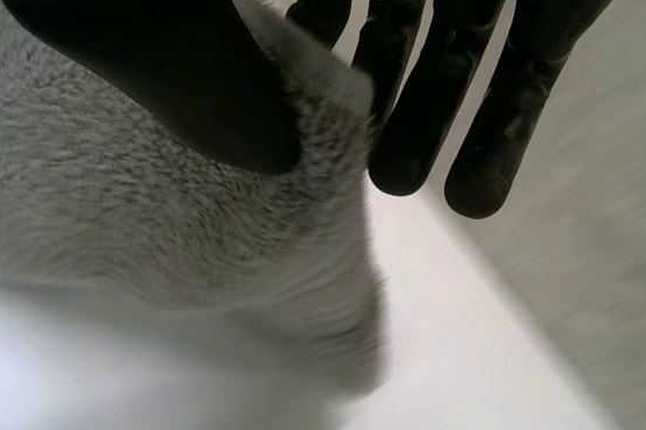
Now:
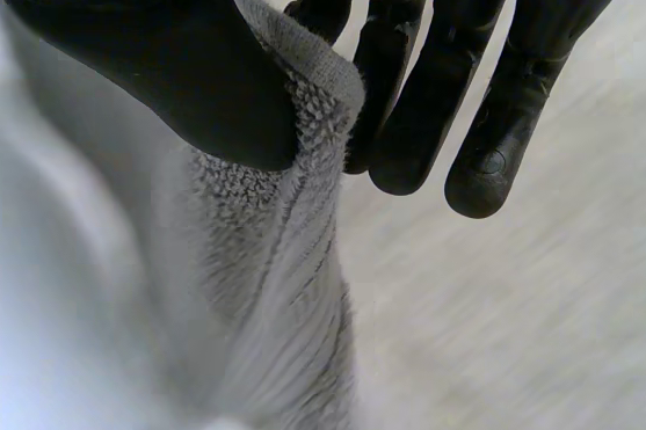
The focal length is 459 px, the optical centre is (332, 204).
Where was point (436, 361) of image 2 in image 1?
[632, 233]
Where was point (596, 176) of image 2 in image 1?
out of view
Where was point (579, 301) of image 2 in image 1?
out of view
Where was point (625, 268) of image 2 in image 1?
out of view
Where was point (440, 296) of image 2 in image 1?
[642, 168]
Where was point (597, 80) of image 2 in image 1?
out of view
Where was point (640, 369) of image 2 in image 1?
out of view
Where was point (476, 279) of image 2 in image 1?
out of view
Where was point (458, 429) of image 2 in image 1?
out of view
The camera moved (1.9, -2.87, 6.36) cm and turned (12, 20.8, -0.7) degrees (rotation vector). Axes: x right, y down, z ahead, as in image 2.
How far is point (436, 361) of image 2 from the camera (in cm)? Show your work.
In image 1: (632, 233)
Lens distortion: small
With the camera's turn undone = (632, 233) rotated by (-12, -20.8, 0.7) degrees = (437, 324)
Disparity in y = 324 - 361 = -37 px
Pixels from centre = 324 - 204 = 120 px
Depth = (focal length * move down - pixels from centre * move ahead) / disparity = (459 * (-2.87) - 120 * 6.36) / (-37) = (-1317.33 - 763.2) / (-37) = -2080.53 / (-37) = 56.2 cm
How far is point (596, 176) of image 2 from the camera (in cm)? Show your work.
In image 1: out of view, so can't triangulate
Depth by eye ≈ 52.1 cm
